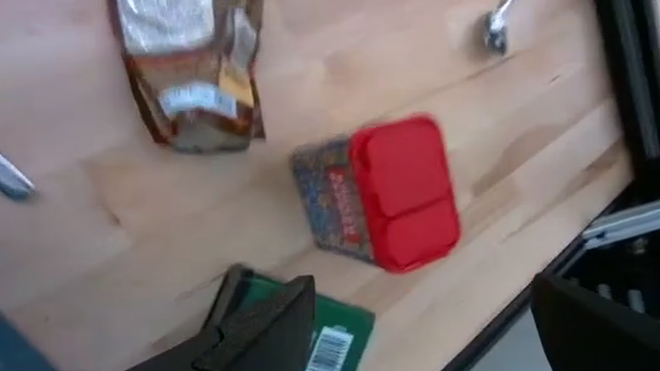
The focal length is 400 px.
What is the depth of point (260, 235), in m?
0.219
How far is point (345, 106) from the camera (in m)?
0.241
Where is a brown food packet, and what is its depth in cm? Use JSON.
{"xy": [189, 37], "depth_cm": 17.8}
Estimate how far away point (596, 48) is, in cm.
37.1
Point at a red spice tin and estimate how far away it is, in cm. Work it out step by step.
Pixel: (373, 176)
Opposite edges: (360, 130), (404, 271)
Size in pixels = √((404 - 360)² + (271 - 130)²) = 148 px
Real size ≈ 6.3 cm
Depth = focal length · real size / size in pixels = 400 · 6.3 / 148 = 17.0 cm
